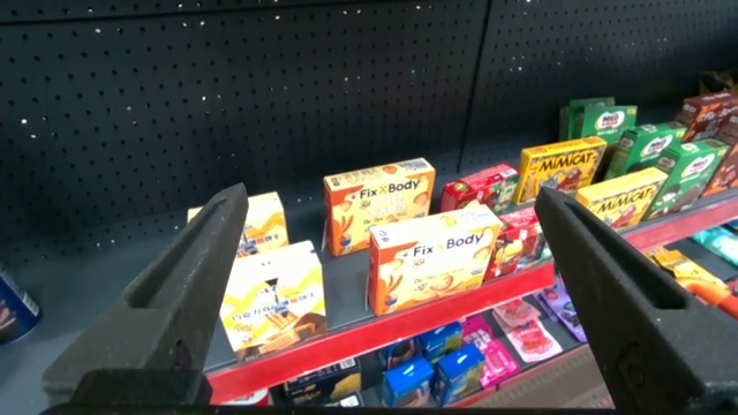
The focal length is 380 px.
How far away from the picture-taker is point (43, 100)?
482mm

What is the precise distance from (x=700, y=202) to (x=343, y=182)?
0.75 metres

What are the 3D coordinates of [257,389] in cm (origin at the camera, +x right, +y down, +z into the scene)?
(-14.0, 23.6, 48.0)

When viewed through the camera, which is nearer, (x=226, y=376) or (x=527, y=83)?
(x=226, y=376)

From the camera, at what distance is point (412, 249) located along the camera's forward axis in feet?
1.53

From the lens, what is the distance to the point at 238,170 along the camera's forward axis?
63.9 cm

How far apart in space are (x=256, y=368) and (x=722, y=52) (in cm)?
127.7

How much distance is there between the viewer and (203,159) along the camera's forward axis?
60.7 cm

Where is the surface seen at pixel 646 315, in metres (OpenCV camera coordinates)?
(0.056, 0.022, 0.074)

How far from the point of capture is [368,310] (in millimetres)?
536

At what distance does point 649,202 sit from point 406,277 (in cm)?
50.6

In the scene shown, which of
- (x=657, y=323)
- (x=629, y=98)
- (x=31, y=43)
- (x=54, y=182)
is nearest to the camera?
(x=657, y=323)

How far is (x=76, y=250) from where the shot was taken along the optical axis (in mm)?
610

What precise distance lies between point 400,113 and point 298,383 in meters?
0.58

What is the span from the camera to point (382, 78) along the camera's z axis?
64.1 cm

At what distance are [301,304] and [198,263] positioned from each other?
358 millimetres

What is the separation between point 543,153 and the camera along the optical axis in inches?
27.00

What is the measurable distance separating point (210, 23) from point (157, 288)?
52.3 centimetres

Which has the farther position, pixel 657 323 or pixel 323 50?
pixel 323 50

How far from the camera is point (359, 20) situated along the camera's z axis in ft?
1.87

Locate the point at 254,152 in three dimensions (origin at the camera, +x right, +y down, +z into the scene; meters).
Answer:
(-0.190, -0.088, 0.633)

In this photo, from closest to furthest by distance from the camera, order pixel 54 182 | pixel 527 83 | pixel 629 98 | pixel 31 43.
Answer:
pixel 31 43 → pixel 54 182 → pixel 527 83 → pixel 629 98

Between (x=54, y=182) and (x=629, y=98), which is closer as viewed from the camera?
(x=54, y=182)
